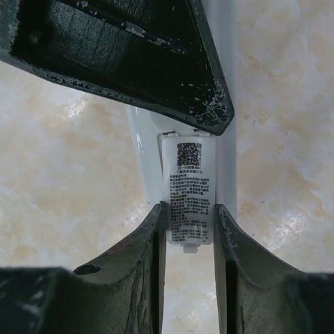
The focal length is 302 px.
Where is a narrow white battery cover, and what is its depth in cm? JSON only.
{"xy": [189, 187], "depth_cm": 14.4}
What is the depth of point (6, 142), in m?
0.276
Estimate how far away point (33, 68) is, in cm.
8.6
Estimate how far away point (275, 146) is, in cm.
25.3
